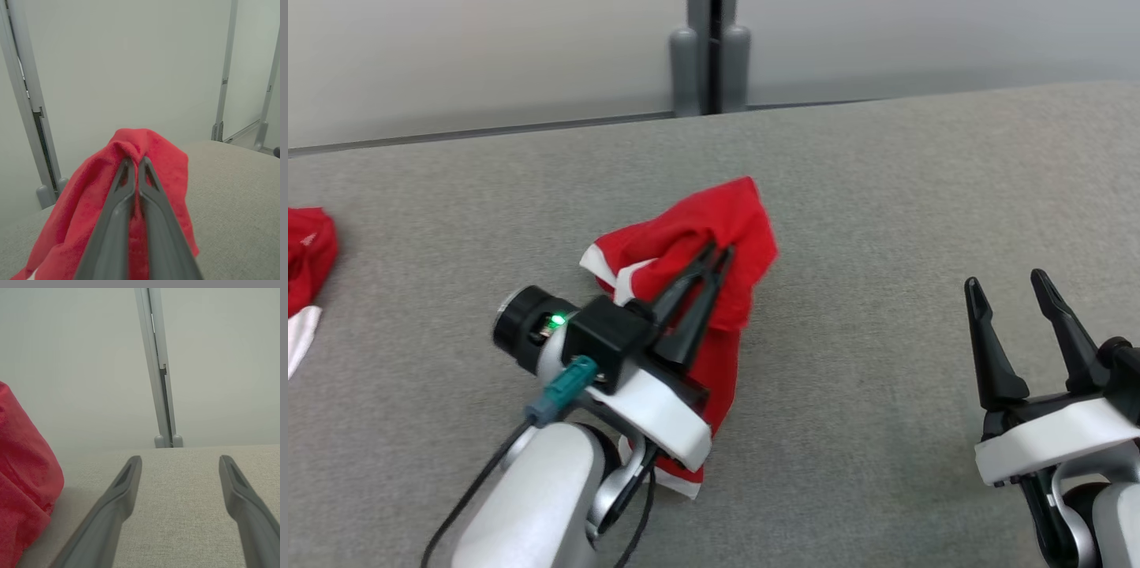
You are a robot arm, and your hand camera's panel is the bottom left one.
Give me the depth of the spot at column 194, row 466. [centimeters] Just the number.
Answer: 34.1
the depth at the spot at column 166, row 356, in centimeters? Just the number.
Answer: 63.2
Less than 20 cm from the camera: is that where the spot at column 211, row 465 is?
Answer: no
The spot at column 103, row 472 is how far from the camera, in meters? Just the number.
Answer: 0.385
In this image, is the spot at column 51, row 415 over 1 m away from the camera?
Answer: no
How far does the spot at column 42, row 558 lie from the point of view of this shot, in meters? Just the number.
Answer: 0.237
